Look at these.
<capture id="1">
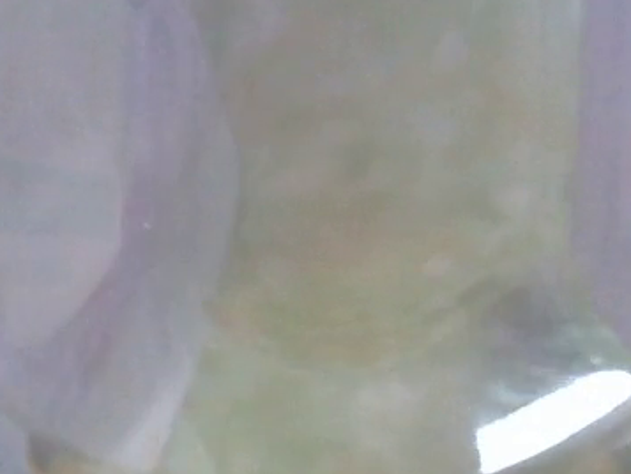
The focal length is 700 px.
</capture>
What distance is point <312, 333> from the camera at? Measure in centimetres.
23.2 centimeters

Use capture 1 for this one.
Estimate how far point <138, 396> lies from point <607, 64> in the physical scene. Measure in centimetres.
20.4 centimeters

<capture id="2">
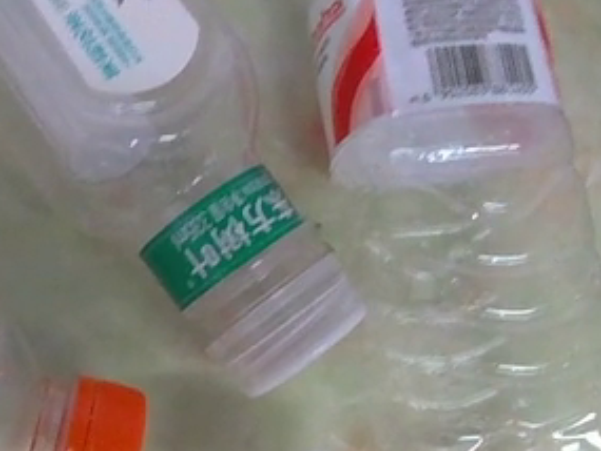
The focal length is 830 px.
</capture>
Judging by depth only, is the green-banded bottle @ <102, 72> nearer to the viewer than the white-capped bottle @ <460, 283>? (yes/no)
yes

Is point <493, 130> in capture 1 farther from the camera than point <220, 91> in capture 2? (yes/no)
yes

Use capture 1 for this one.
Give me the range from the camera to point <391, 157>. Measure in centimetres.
24.8 centimeters

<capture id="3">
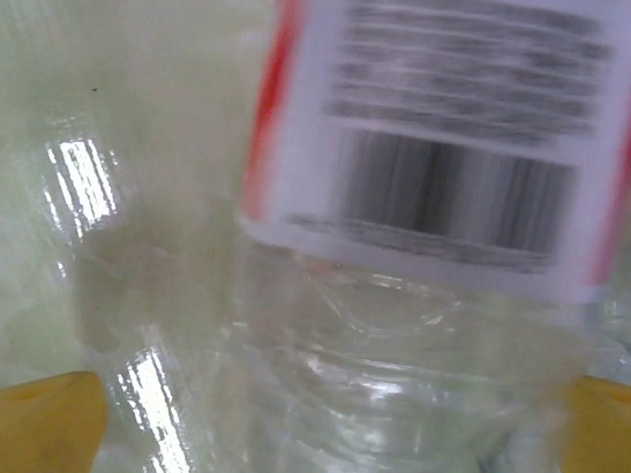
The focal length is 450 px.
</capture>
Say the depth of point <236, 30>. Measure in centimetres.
10.6 centimeters

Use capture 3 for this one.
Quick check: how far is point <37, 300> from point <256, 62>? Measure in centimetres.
8.1 centimeters

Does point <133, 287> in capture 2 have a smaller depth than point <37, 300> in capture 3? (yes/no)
no

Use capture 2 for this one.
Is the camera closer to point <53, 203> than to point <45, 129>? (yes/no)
no

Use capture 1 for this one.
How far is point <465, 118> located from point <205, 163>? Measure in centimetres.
9.5 centimeters

